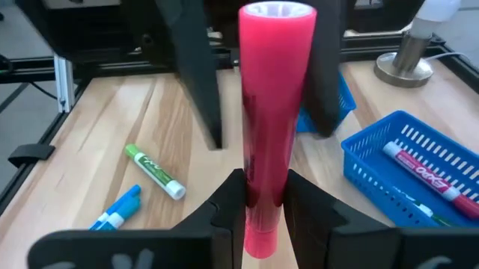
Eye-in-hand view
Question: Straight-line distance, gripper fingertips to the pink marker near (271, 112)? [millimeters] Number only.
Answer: 50

